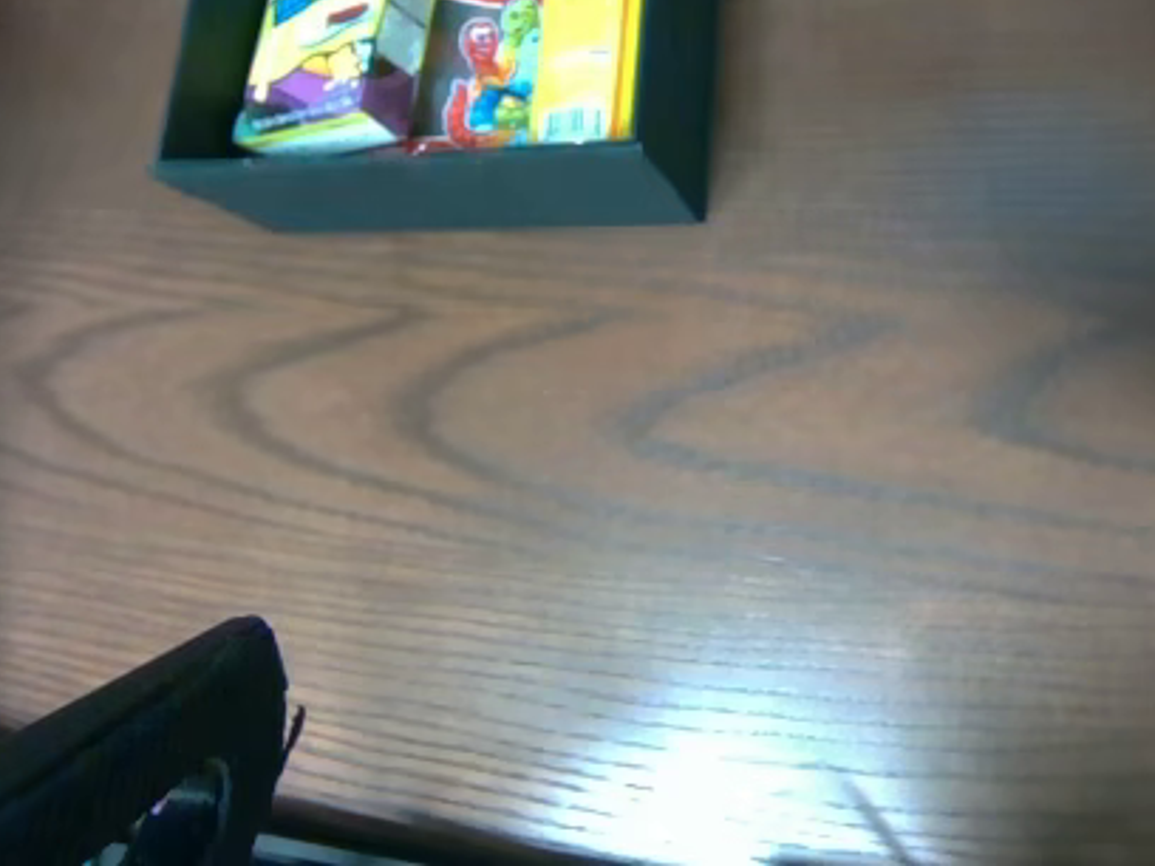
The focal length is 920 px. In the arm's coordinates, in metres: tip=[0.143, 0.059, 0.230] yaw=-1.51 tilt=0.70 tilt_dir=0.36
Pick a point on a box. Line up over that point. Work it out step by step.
Box: at (621, 182)
Going straight down, the gripper lands at: (884, 606)
Error right in the picture ≈ -0.086 m
Error up in the picture ≈ 0.152 m
Picture right, in the arm's axes = (cos(yaw), sin(yaw)) = (cos(-1.51), sin(-1.51)) = (0.061, -0.998)
Picture up, in the arm's axes = (-sin(yaw), cos(yaw)) = (0.998, 0.061)
Move = error right × picture right + error up × picture up = -0.086 × (0.061, -0.998) + 0.152 × (0.998, 0.061) = (0.146, 0.095) m
Goal = tip + move = (0.143, 0.059) + (0.146, 0.095) = (0.289, 0.154) m
Length of the move = √(0.146² + 0.095²) = 0.174 m
Already lined up (within 0.02 m)? 0.174 ≥ 0.02, so no
